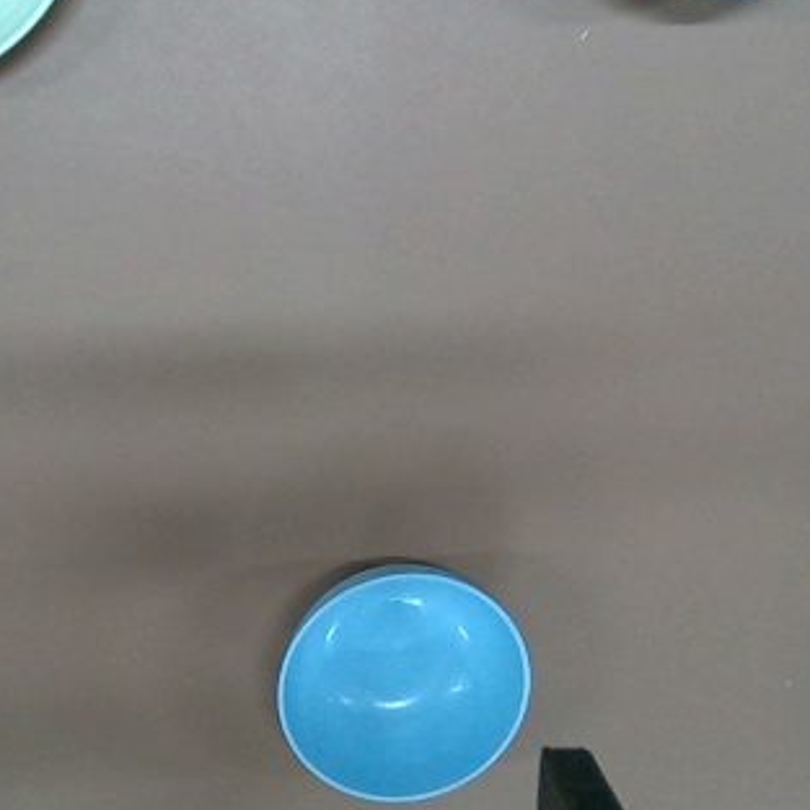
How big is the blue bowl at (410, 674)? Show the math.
Real size ≈ 13.1 cm
Edges: (335, 788), (470, 585)
Size in pixels = √((470 - 335)² + (788 - 585)²) = 244 px
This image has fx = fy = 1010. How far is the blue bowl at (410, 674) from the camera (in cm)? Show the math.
Distance = focal length × real size / size in pixels = 1010 × 13.1 / 244 = 54.2 cm
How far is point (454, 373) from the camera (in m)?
0.545
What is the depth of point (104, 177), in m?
0.512
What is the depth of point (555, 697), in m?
0.592
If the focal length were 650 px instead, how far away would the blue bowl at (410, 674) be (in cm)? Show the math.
Distance = focal length × real size / size in pixels = 650 × 13.1 / 244 = 34.9 cm
